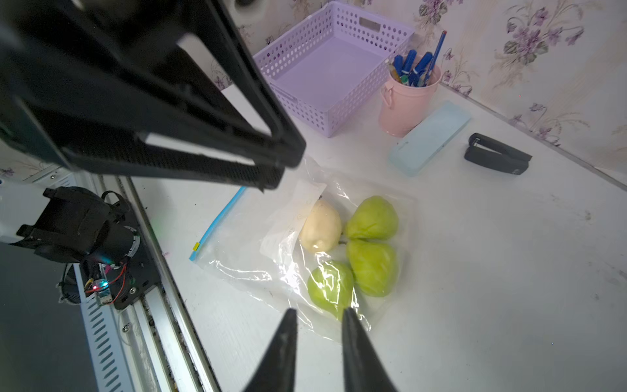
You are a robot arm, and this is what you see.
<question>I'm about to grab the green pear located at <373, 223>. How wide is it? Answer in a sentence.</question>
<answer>The true width of the green pear located at <373, 223> is 7.5 centimetres.</answer>
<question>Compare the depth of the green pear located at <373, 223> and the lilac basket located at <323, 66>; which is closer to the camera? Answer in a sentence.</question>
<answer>Weighing the green pear located at <373, 223> against the lilac basket located at <323, 66> for camera distance, the nearer is the green pear.</answer>
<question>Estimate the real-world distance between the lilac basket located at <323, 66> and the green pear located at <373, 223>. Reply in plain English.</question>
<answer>Straight-line distance, the lilac basket located at <323, 66> to the green pear located at <373, 223>: 46.7 centimetres.</answer>
